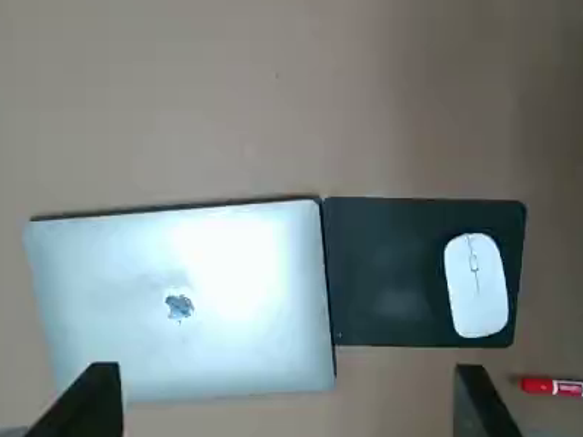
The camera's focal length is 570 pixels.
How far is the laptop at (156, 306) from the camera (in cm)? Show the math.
Actual size ≈ 30.6 cm
Edges: (40, 315), (325, 293)
Size in pixels = √((325 - 40)² + (315 - 293)²) = 286 px
Depth = focal length · actual size / size in pixels = 570 · 30.6 / 286 = 61.0 cm
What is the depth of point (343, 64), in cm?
54.9
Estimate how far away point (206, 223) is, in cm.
57.5
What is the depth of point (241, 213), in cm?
57.2
